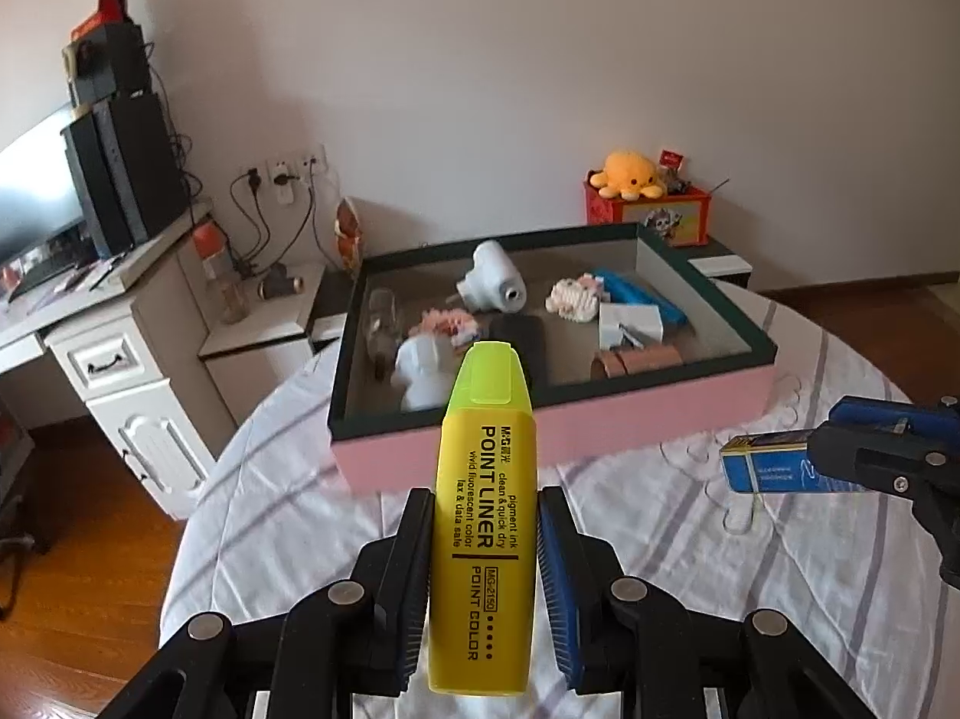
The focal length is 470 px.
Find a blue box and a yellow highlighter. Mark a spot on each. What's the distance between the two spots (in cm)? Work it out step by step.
Blue box: at (772, 466), depth ≈ 14.3 cm
Yellow highlighter: at (488, 512), depth ≈ 10.7 cm
Offset in the image plane ≈ 10.2 cm
Depth offset = 14.3 − 10.7 = 3.6 cm
Straight-line distance = √(offset in the image plane² + depth offset²) = √(10.2² + 3.6²) = 10.8 cm
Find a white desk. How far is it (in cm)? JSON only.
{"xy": [109, 344], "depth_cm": 76.7}
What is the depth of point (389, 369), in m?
0.36
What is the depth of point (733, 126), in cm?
121.7
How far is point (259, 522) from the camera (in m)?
0.26
